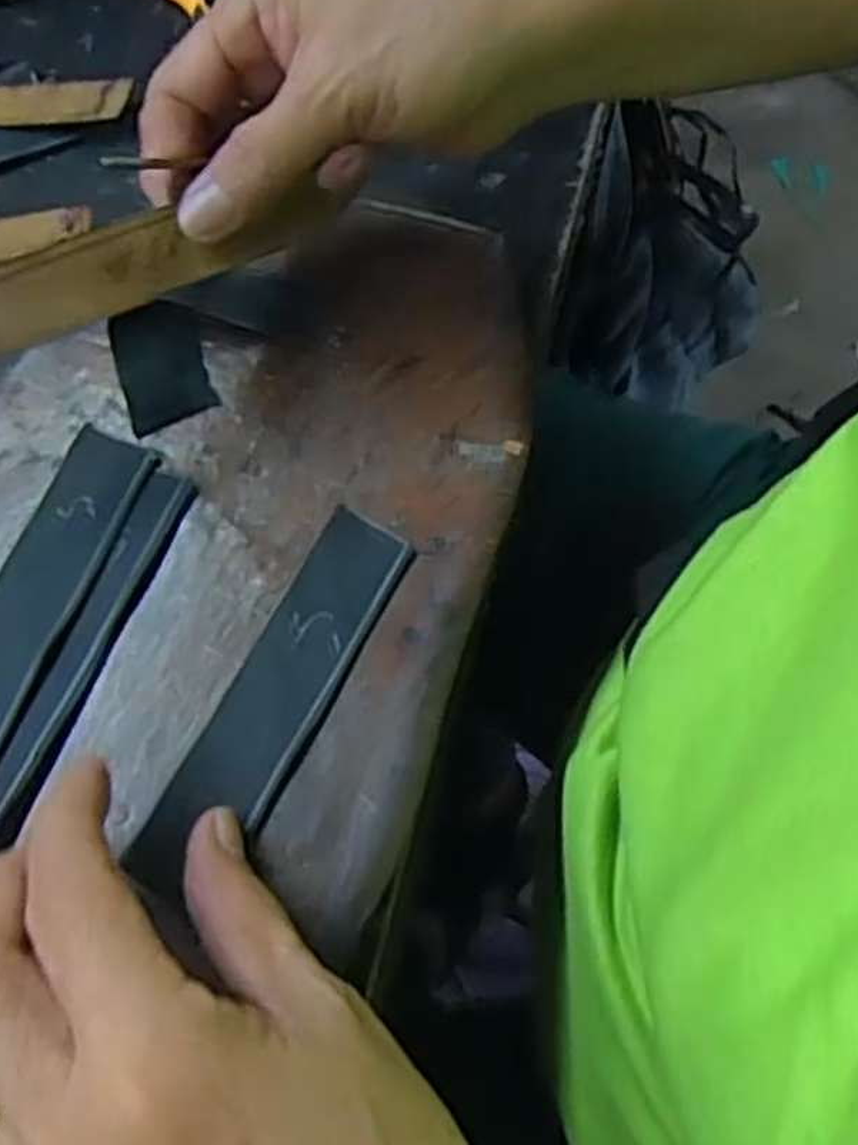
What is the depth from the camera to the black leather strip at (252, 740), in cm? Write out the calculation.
Opposite edges: (363, 518), (157, 928)
Actual size parallel to the image plane ≈ 12.5 cm
Size in pixels = √((363 − 157)² + (928 − 518)²) = 459 px
Focal length ≈ 1020 px
Distance = focal length × actual size ÷ size in pixels = 1020 × 12.5 ÷ 459 = 27.8 cm
